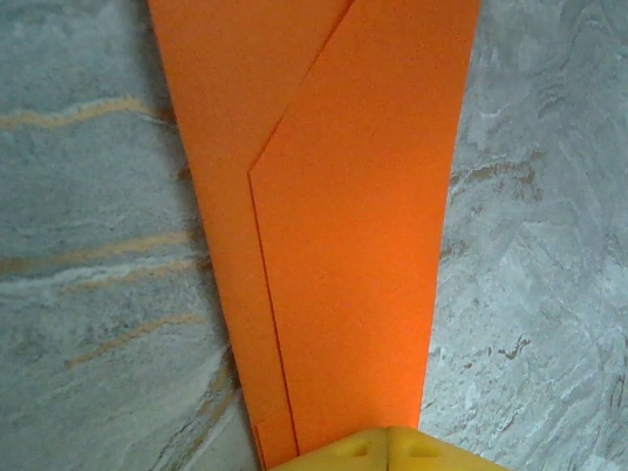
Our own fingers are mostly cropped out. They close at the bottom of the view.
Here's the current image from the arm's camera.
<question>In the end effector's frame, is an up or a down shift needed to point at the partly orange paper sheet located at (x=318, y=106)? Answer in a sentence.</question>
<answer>Move the gripper up.</answer>
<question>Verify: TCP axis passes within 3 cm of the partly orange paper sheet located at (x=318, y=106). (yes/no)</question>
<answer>No</answer>
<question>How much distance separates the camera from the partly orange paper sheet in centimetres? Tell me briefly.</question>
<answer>Maybe 7 cm.</answer>
